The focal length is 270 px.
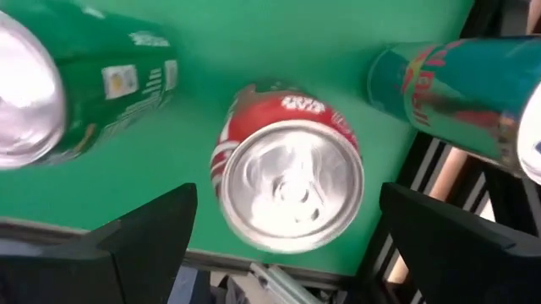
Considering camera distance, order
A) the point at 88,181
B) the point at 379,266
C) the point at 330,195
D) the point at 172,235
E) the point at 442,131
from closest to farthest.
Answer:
the point at 172,235, the point at 330,195, the point at 442,131, the point at 88,181, the point at 379,266

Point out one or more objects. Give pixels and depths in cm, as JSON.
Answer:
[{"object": "red can", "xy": [290, 179], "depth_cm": 10.2}, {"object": "teal can", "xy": [457, 100], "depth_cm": 11.2}, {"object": "green can", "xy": [84, 84], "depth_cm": 9.3}]

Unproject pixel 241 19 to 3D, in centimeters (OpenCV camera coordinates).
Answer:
(-1.9, -9.2, 19.3)

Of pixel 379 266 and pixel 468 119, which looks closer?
pixel 468 119

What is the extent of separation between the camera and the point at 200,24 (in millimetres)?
193

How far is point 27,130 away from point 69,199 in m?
0.18

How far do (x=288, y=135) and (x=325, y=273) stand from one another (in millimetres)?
229

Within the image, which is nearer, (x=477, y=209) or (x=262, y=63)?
(x=262, y=63)

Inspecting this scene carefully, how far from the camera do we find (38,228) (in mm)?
243

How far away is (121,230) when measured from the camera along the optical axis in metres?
0.07

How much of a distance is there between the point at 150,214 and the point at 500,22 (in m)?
0.23

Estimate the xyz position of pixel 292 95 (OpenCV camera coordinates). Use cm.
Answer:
(1.0, -2.2, 11.3)

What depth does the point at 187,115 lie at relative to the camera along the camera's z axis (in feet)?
0.70

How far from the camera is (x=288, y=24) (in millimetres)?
195

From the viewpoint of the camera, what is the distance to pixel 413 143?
0.23 m

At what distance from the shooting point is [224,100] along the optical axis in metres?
0.21

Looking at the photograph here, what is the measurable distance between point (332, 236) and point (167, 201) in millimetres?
66

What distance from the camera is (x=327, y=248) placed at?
26.8 centimetres
